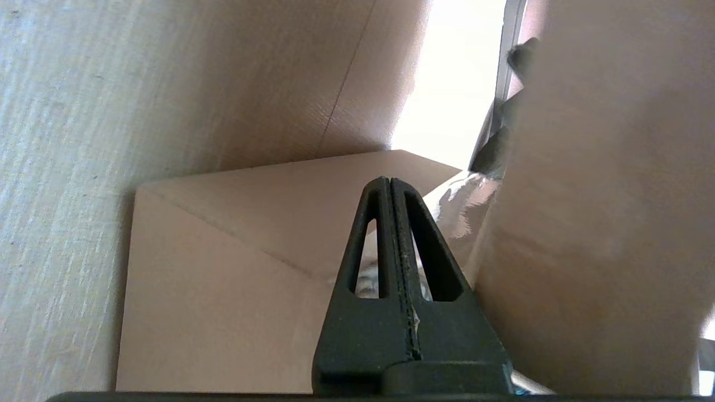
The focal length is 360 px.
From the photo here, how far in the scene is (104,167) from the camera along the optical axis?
18.5 centimetres

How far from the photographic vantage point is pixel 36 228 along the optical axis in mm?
166

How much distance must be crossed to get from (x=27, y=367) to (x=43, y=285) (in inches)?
1.72

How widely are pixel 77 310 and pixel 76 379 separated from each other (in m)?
0.05

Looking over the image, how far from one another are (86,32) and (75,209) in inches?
3.28

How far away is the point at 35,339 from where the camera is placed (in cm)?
18.0

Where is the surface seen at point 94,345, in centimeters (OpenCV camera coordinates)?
(-15.2, 8.1, 21.0)

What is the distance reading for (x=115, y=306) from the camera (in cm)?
21.4

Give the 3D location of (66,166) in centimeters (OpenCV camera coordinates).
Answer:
(-13.6, -1.9, 16.9)

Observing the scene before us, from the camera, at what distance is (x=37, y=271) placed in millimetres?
172

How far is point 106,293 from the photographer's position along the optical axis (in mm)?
206

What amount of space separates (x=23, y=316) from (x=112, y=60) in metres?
0.13

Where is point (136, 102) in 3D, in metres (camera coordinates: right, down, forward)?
(-0.113, -0.054, 0.186)

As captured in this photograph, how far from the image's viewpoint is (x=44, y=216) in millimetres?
168

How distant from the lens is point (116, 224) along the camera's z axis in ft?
0.66

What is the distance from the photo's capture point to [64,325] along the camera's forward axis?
0.19 meters

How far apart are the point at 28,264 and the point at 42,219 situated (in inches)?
0.85

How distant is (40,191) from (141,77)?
7.1cm
